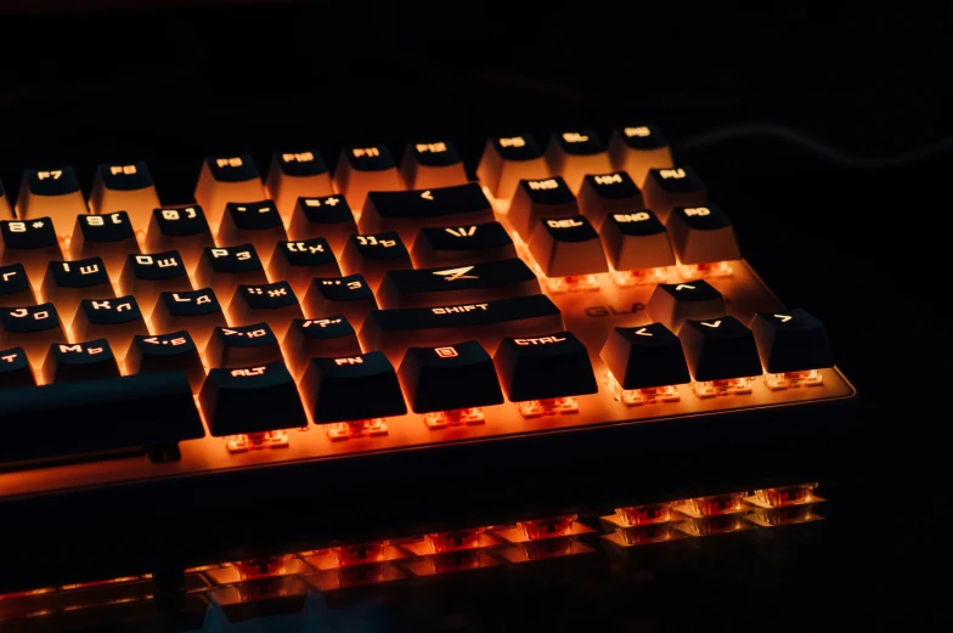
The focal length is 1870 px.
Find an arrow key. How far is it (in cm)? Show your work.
Position in the image: (684, 303)
Edges: (646, 306), (723, 298)
Size in the image = sqrt((723 - 646)^2 + (306 - 298)^2) = 77 px
Real size: about 1.9 cm
Distance = focal length * real size / size in the image = 1870 * 1.9 / 77 = 46.1 cm
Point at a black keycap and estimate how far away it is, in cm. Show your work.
Position in the image: (458, 323)
Edges: (359, 335), (560, 314)
Size in the image = sqrt((560 - 359)^2 + (335 - 314)^2) = 202 px
Real size: about 4.6 cm
Distance = focal length * real size / size in the image = 1870 * 4.6 / 202 = 42.6 cm
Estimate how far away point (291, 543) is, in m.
0.398
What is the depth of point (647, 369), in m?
0.420
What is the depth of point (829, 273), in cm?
50.4
